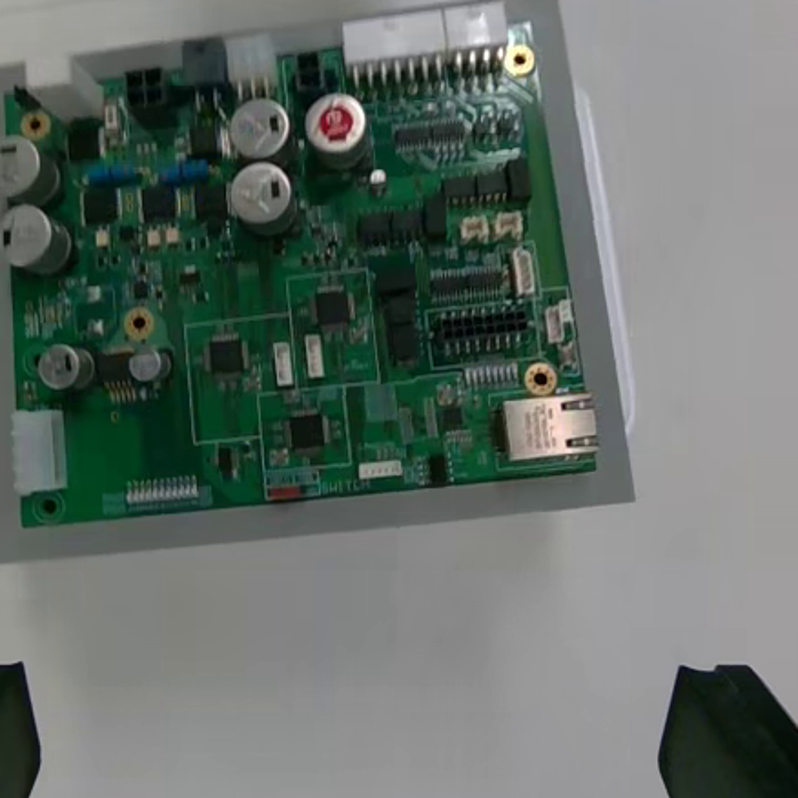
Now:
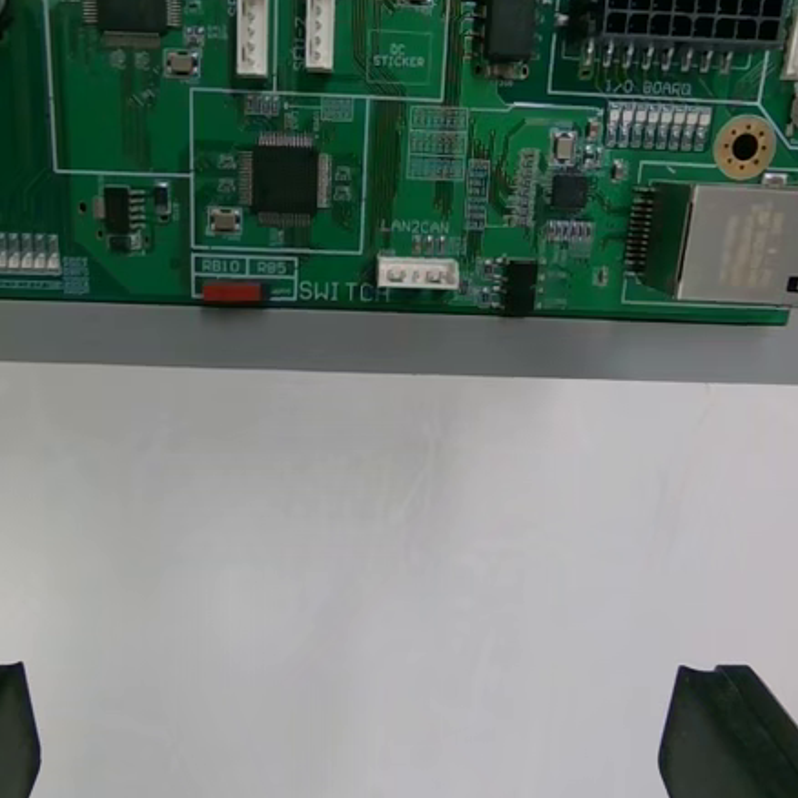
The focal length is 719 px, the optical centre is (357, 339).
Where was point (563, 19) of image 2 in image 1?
[432, 334]
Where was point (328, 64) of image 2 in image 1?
[321, 373]
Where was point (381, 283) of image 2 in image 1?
[362, 477]
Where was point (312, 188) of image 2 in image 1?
[320, 434]
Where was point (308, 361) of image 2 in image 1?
[331, 528]
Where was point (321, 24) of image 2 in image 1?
[315, 356]
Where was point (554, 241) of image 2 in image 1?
[452, 442]
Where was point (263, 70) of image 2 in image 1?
[290, 381]
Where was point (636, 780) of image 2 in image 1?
out of view
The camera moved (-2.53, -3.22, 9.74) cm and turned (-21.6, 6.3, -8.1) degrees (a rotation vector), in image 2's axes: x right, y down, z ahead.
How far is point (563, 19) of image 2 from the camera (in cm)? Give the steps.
In image 1: (432, 334)
Lens distortion: small
Corrected for the turn = (432, 334) rotated by (21.6, -6.3, 8.1) degrees = (375, 56)
Shift in x = 375 - 563 = -188 px
Pixels from centre = 375 - 357 = 18 px
Depth = (focal length * move right - pixels from centre * move ahead) / shift = (719 * (-2.53) - 18 * 9.74) / (-188) = (-1819.07 - 175.32) / (-188) = -1994.39 / (-188) = 10.6 cm
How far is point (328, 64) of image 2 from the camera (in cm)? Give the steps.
In image 1: (321, 373)
Lens distortion: small
Corrected for the turn = (321, 373) rotated by (21.6, -6.3, 8.1) degrees = (251, 80)
Shift in x = 251 - 328 = -77 px
Pixels from centre = 251 - 357 = -106 px
Depth = (focal length * move right - pixels from centre * move ahead) / shift = (719 * (-2.53) - (-106) * 9.74) / (-77) = (-1819.07 - (-1032.44)) / (-77) = -786.63 / (-77) = 10.2 cm
